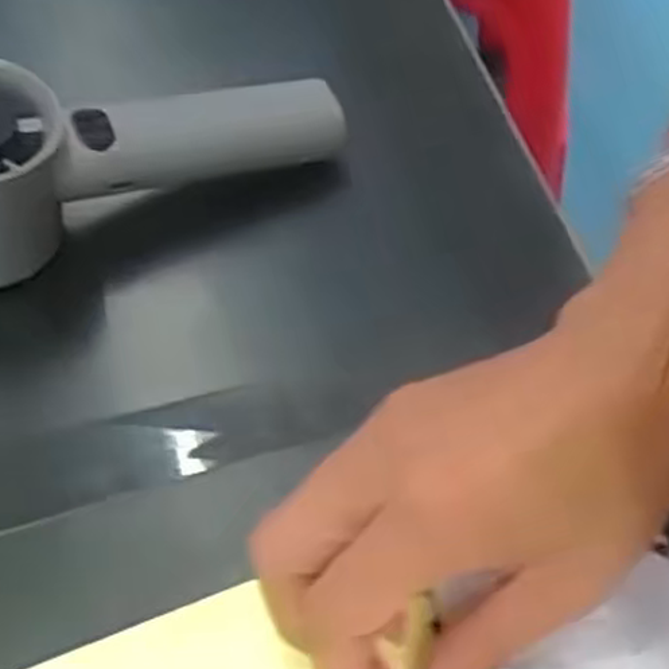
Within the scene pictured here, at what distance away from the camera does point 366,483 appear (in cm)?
24.4

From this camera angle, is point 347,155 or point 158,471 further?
point 347,155

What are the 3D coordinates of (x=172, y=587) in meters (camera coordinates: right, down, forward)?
(-0.047, 0.073, 0.283)

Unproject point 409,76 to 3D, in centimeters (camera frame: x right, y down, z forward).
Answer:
(9.3, -31.8, 119.2)

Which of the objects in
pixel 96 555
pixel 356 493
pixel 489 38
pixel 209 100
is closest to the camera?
pixel 356 493

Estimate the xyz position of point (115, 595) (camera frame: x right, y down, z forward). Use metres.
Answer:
(-0.063, 0.075, 0.281)

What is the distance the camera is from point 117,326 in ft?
1.182

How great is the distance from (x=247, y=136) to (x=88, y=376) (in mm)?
104

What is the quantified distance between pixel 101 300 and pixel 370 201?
0.106 m

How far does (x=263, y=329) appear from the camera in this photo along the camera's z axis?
0.365 meters

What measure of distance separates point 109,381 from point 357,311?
0.094 metres

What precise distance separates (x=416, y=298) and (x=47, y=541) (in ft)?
0.513

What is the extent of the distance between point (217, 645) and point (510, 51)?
34.19 inches

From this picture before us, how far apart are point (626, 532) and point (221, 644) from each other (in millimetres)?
116

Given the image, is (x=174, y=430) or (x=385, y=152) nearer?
(x=174, y=430)

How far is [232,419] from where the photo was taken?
318 mm

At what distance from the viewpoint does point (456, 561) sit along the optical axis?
0.230 metres

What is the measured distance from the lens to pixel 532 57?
1041mm

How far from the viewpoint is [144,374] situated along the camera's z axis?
36.2 cm

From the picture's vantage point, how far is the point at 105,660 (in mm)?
269

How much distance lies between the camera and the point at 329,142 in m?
0.364

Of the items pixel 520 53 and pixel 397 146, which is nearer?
pixel 397 146

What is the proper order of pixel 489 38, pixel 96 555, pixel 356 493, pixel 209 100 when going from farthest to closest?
1. pixel 489 38
2. pixel 209 100
3. pixel 96 555
4. pixel 356 493
